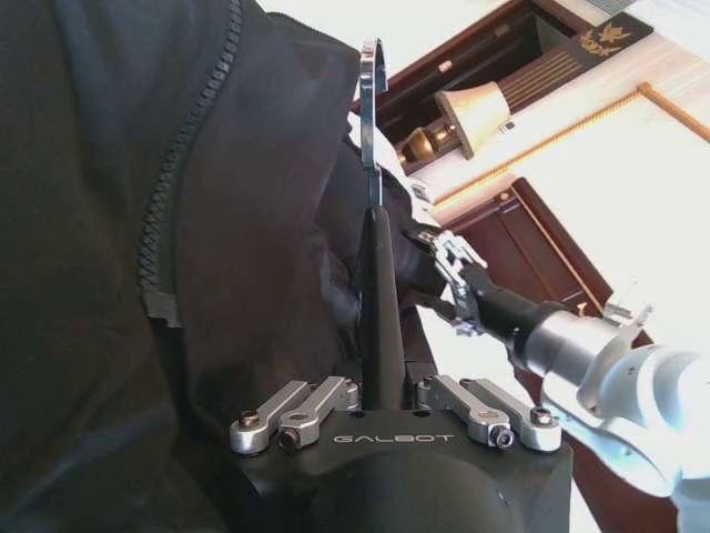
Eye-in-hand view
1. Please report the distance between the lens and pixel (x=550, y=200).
approx. 228.2 centimeters
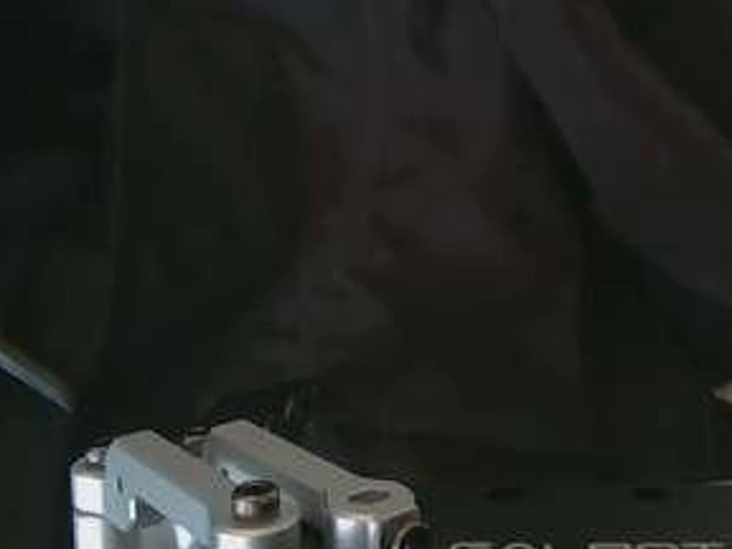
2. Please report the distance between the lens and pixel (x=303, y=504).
approx. 12.9 centimeters
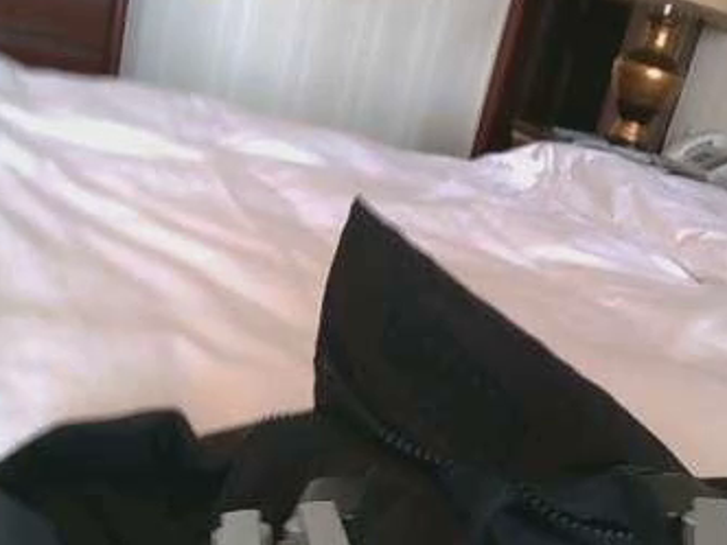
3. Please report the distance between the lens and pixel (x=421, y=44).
approx. 358.0 centimeters
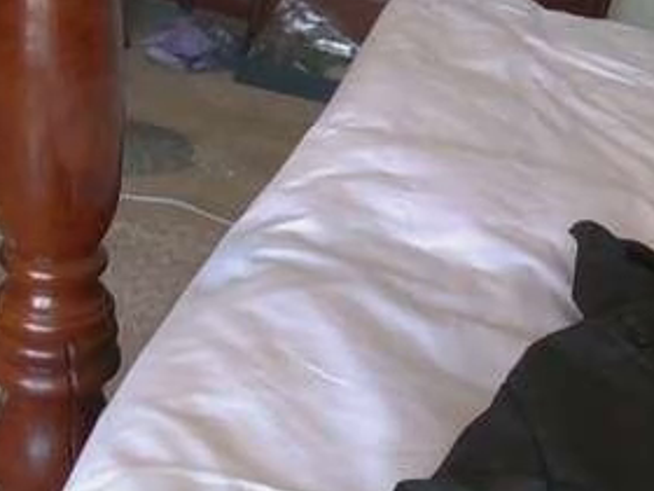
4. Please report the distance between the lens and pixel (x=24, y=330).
approx. 75.0 centimeters
